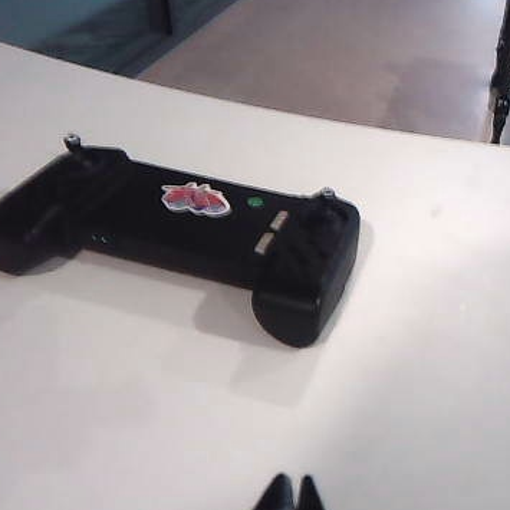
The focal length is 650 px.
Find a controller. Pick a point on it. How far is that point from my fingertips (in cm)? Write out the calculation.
Where the fingertips would meet: pixel (292, 485), depth ≈ 9.6 cm
Controller: pixel (174, 230), depth ≈ 40.0 cm
Ahead = object depth - fingertip depth = 40.0 - 9.6 = 30.4 cm
Right of the fingertips ≈ -10.0 cm
Down from the fingertips ≈ -3.7 cm
Total distance = sqrt(ahead^2 + right^2 + down^2) = sqrt(30.4^2 + (-10.0)^2 + (-3.7)^2) = 32.2 cm
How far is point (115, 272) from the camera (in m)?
0.41
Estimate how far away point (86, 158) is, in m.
0.44
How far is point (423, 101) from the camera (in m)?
2.16
